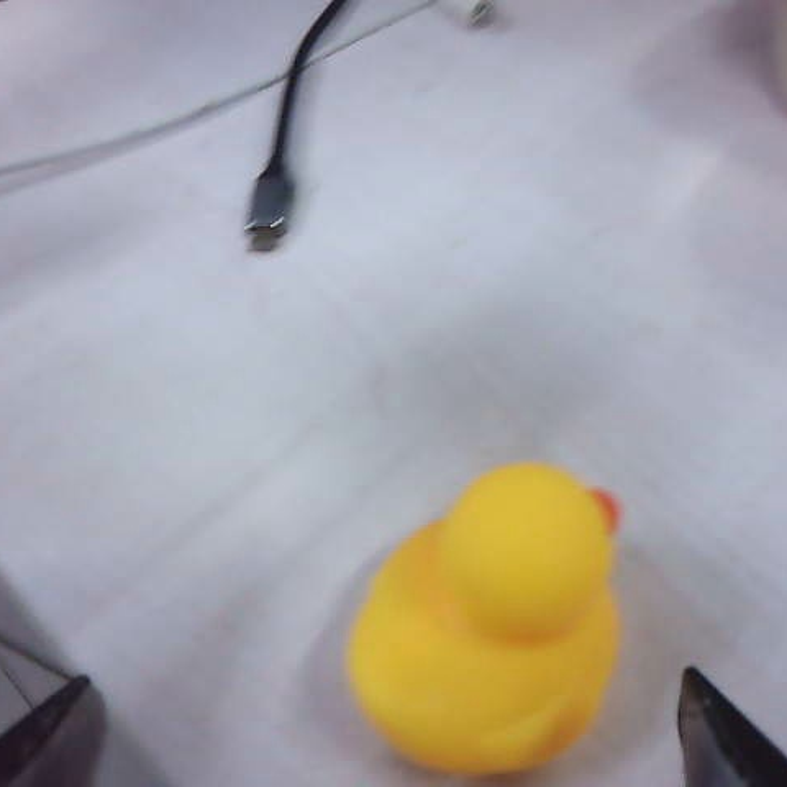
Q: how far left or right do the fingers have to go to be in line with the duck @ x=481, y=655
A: right by 1.1 centimeters
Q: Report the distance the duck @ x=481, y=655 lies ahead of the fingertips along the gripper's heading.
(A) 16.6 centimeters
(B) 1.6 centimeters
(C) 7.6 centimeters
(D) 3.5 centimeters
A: B
